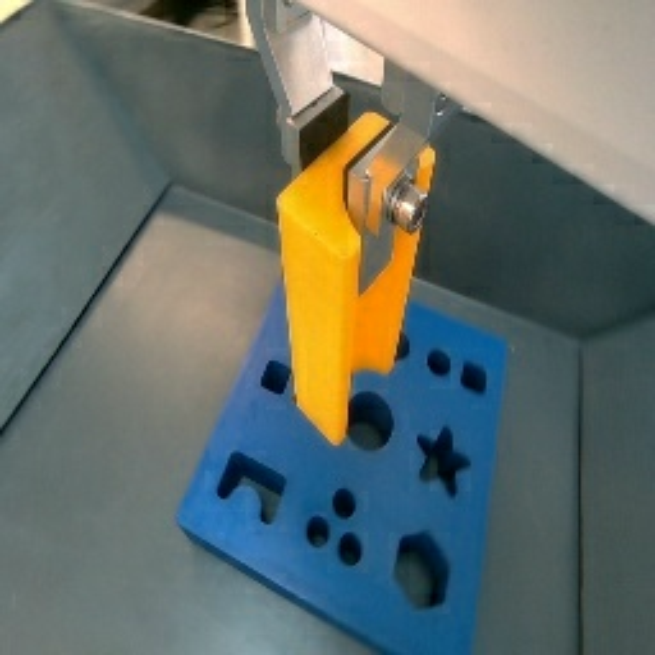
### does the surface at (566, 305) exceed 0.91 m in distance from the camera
No

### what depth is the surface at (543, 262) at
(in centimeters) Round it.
41 cm

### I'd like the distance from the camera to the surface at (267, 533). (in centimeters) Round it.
31 cm

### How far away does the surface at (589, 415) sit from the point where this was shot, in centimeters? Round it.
39 cm

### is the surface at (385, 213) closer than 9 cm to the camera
No

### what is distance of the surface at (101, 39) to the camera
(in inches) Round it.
18 in

